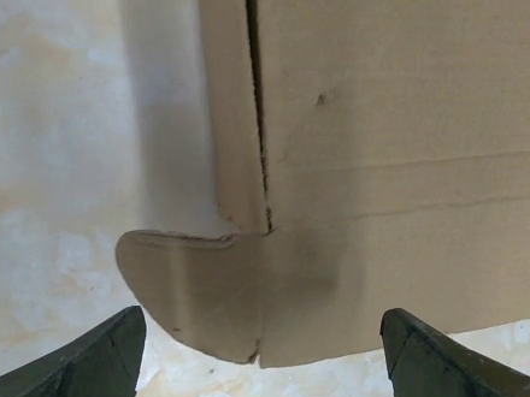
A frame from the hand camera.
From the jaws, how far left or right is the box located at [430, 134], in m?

0.054 m to the right.

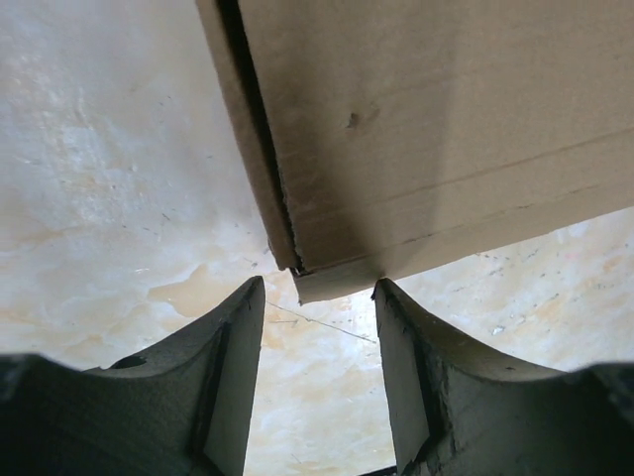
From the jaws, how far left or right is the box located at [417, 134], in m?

0.023 m to the right.

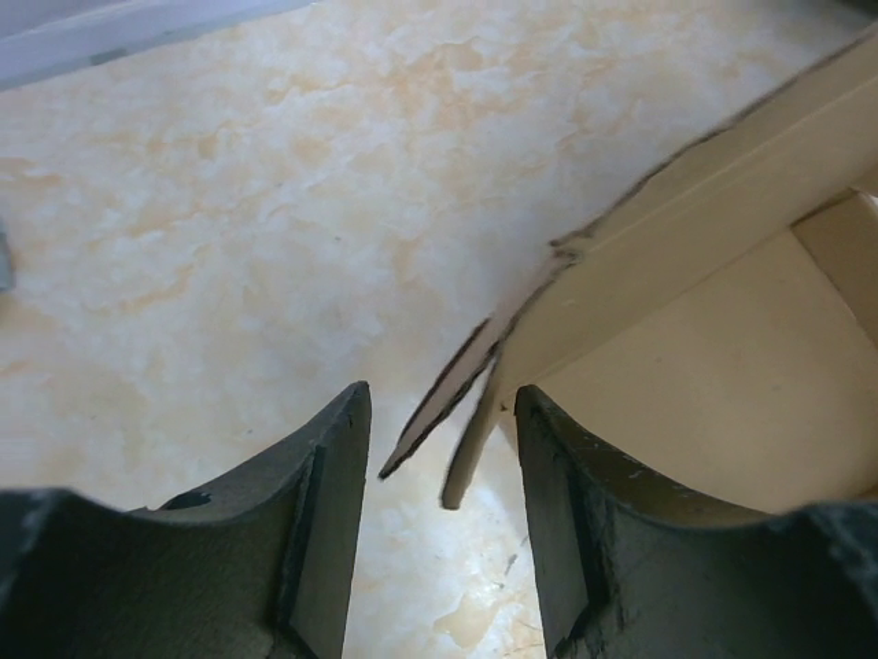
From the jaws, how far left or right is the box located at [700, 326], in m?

0.176 m to the right.

